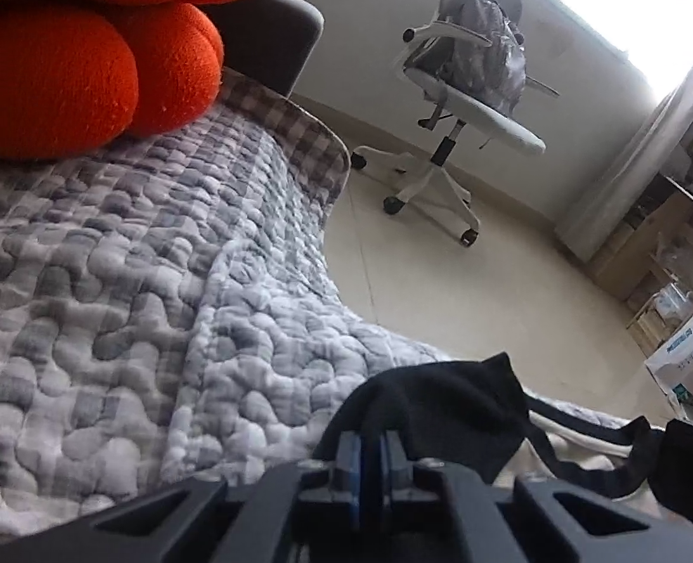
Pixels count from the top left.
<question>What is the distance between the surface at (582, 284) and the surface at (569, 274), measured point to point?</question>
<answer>0.3 feet</answer>
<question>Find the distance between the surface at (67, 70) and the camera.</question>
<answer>0.7 feet</answer>
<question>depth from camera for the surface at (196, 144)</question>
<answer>1.2 feet</answer>
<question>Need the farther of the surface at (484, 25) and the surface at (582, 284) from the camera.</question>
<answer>The surface at (582, 284)</answer>
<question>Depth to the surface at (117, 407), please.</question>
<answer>0.5 feet</answer>
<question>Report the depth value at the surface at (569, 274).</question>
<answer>6.6 feet</answer>
